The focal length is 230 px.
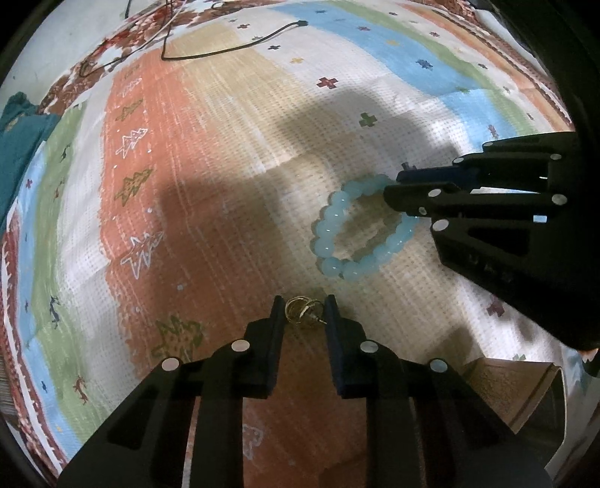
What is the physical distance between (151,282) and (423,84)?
0.976 ft

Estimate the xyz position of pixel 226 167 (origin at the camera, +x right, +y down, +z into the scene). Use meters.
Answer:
(-0.054, -0.056, 0.148)

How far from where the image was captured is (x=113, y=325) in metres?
0.114

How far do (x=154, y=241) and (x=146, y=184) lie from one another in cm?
5.4

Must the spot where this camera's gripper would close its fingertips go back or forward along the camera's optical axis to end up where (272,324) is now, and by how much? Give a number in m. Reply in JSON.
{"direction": "back", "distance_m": 0.038}

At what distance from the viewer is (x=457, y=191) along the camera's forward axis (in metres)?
0.092

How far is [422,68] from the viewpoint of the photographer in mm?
181

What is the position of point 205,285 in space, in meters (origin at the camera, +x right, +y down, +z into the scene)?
(-0.057, 0.022, 0.125)

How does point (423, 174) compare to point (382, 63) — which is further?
point (382, 63)

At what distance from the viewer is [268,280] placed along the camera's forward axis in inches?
4.99

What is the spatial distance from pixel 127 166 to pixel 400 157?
0.749 feet

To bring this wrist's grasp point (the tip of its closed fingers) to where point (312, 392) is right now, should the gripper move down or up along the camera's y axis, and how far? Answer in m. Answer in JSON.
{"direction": "down", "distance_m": 0.043}

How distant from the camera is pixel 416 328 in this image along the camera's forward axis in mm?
116

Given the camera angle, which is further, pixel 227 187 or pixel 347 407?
pixel 227 187

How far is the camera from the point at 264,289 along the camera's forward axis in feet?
0.410

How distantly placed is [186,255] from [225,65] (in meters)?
0.220

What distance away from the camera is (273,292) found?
0.409 ft

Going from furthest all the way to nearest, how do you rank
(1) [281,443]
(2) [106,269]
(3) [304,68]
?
(3) [304,68], (2) [106,269], (1) [281,443]

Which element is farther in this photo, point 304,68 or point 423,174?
point 304,68

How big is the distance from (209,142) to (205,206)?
0.059m

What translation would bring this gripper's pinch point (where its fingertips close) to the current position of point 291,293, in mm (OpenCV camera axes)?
(-7, -10, -6)

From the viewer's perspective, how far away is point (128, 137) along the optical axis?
16.4 centimetres

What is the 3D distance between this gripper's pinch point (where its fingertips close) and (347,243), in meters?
0.045

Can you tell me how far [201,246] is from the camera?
0.430ft

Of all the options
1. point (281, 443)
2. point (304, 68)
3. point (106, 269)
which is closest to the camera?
point (281, 443)

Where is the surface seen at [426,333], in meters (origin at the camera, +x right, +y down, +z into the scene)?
(0.071, 0.050, 0.115)

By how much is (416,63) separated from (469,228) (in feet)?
0.833
